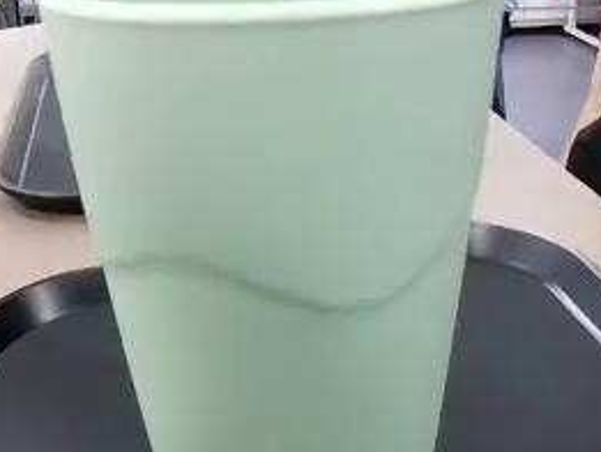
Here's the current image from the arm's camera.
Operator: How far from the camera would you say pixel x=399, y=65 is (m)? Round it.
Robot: About 0.13 metres.
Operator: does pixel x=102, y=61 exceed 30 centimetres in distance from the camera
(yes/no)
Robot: No.
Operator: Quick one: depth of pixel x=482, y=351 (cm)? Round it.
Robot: Looks like 31 centimetres.
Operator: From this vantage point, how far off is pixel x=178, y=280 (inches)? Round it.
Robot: It's 6 inches away.
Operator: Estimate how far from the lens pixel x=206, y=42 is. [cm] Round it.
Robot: About 12 centimetres from the camera.
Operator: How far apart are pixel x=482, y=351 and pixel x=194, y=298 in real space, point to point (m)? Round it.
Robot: Roughly 0.19 metres in a straight line.
